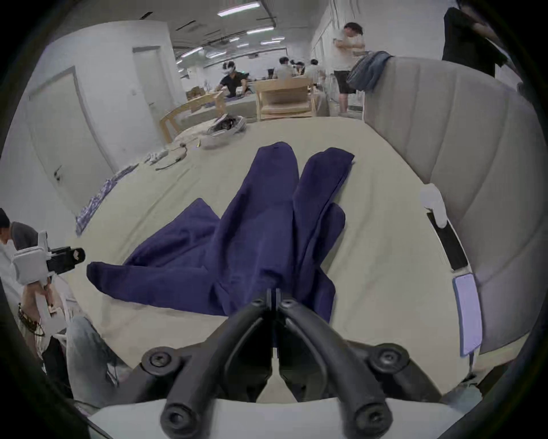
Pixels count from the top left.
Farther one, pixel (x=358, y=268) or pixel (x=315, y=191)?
pixel (x=315, y=191)
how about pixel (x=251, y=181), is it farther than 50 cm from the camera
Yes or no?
no
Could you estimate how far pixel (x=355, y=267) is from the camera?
23.5 cm
